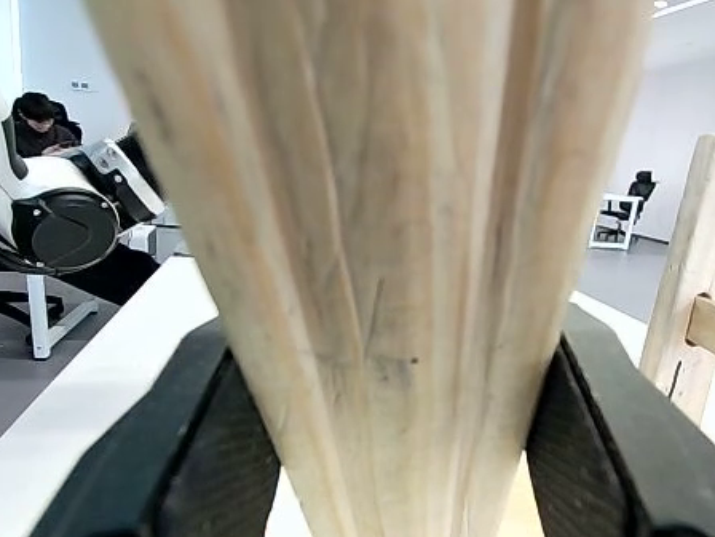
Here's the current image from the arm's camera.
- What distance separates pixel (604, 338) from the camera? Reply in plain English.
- Pixel (604, 338) sits 68 millimetres from the camera.
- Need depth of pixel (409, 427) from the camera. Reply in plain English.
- The camera is separated from pixel (409, 427) by 67 millimetres.
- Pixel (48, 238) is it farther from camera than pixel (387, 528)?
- yes
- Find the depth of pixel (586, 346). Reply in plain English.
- By my estimate, pixel (586, 346) is 65 millimetres from the camera.
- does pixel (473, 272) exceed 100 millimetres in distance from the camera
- no
